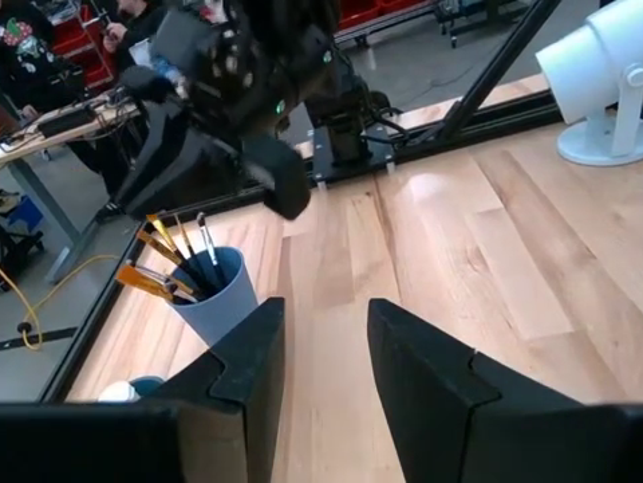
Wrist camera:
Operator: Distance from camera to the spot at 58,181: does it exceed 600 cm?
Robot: no
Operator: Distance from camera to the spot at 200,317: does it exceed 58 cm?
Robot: no
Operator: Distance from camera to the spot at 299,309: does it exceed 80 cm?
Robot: no
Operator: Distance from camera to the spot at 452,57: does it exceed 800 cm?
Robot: no
